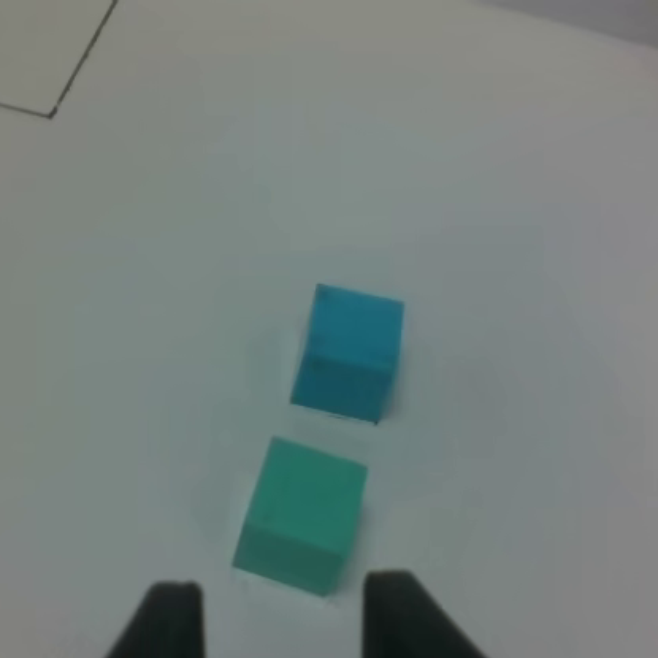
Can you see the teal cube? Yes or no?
yes
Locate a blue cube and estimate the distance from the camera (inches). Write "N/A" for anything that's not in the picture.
(351, 354), 16.0 inches
